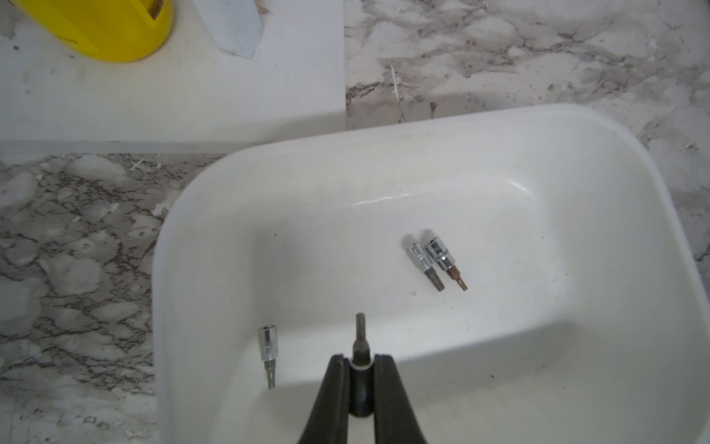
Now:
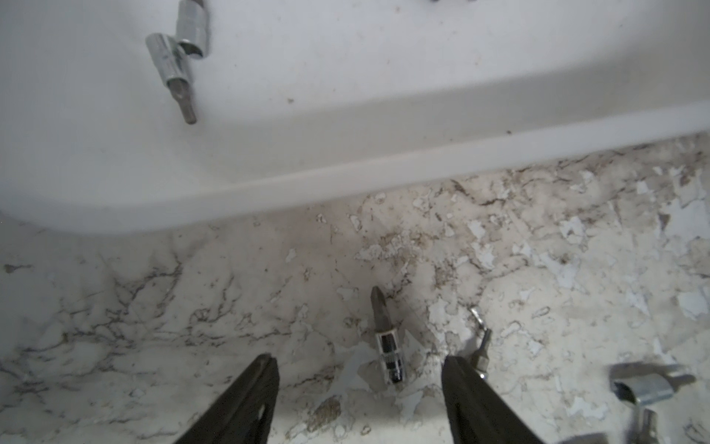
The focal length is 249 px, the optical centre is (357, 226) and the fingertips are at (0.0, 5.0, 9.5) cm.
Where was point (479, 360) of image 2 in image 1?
out of view
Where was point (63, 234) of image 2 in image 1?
out of view
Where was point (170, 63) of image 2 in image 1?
[270, 350]
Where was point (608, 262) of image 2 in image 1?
out of view
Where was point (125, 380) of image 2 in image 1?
out of view
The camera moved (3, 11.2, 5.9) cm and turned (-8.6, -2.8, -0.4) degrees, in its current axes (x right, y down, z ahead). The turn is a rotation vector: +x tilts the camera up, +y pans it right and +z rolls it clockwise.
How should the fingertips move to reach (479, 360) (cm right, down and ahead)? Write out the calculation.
In image 1: out of view, so can't triangulate
Depth by eye ≈ 10.6 cm
Right of the camera ≈ 5.2 cm
Down from the camera ≈ 5.4 cm
From the fingertips = (right, down, depth) − fingertips = (5.2, 5.4, 10.6) − (0.0, 5.0, 9.5) = (5.2, 0.4, 1.1) cm
Between the fingers? no
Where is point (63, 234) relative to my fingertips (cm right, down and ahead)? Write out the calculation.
In image 1: out of view, so can't triangulate
Depth by eye ≈ 10.9 cm
Right of the camera = (x − centre x) × depth / focal length = (63 − 357) × 10.9 / 249 = -12.9 cm
Down from the camera = (y − centre y) × depth / focal length = (234 − 226) × 10.9 / 249 = 0.4 cm
From the fingertips = (right, down, depth) − fingertips = (-12.9, 0.4, 10.9) − (0.0, 5.0, 9.5) = (-12.9, -4.6, 1.4) cm
Between the fingers? no
